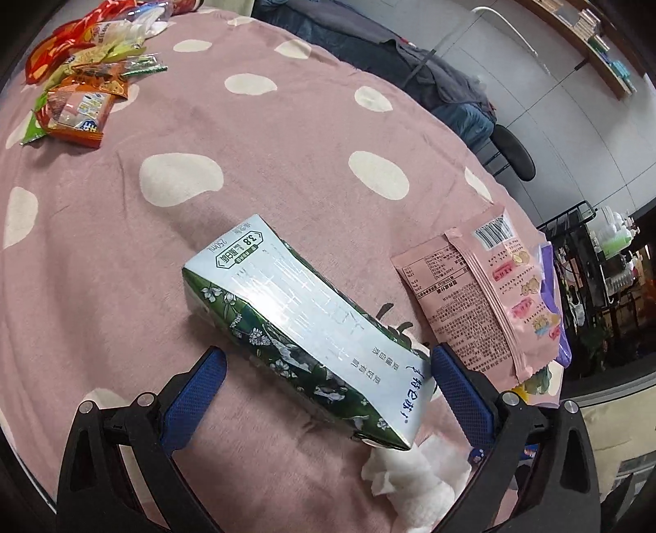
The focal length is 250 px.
### Can you tell me which is farther away, pixel (x=140, y=388) or pixel (x=453, y=83)?
pixel (x=453, y=83)

### Can you tell me which is farther away, pixel (x=438, y=100) or pixel (x=179, y=361)?
pixel (x=438, y=100)

### Can you tell me which is farther away, pixel (x=479, y=391) or pixel (x=318, y=252)?
pixel (x=318, y=252)

